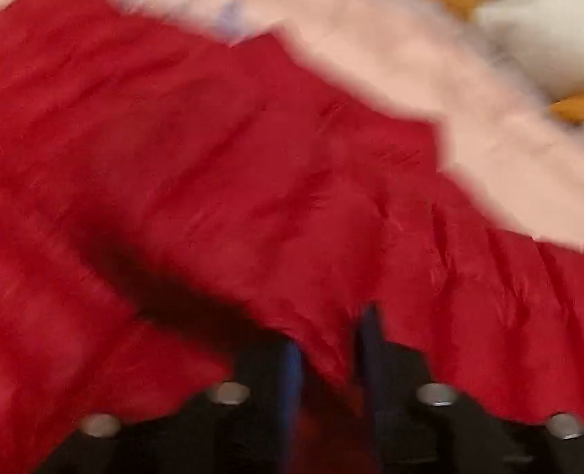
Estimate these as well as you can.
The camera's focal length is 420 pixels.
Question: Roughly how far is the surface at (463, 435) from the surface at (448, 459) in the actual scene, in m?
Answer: 0.005 m

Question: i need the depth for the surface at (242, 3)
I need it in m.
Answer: 0.454 m

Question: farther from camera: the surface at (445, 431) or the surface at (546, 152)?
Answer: the surface at (546, 152)

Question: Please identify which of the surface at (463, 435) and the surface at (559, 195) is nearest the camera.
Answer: the surface at (463, 435)

